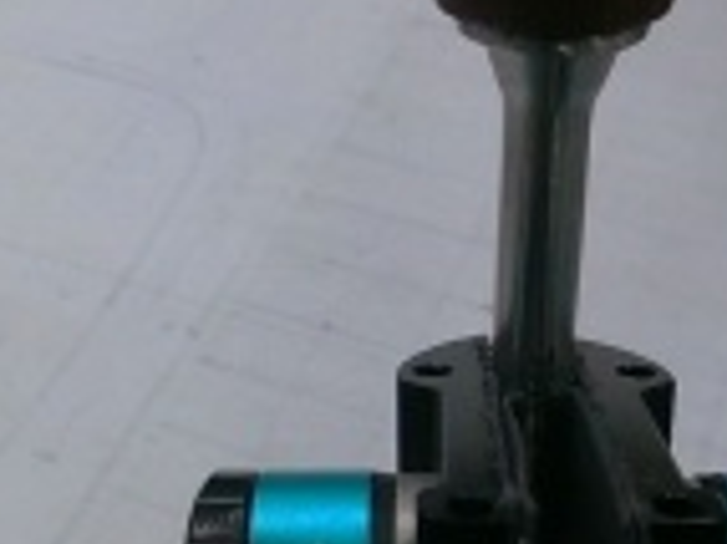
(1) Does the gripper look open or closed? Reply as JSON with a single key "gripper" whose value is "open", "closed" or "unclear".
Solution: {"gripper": "unclear"}
(2) How much more distant than the spot seen at (551, 155) is the spot at pixel (104, 419)? Report lengths in mm. Return JSON.
Solution: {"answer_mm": 171}
(3) camera to the spot at pixel (99, 58) distance pls
Report lengths in mm. Return JSON.
Solution: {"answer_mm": 352}
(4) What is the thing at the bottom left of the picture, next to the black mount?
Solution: It is a cylindrical part with a shiny coloured band and black ends.
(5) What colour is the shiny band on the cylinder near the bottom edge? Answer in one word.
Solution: Blue
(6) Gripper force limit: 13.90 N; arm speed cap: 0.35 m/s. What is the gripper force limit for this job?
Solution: 13.90 N
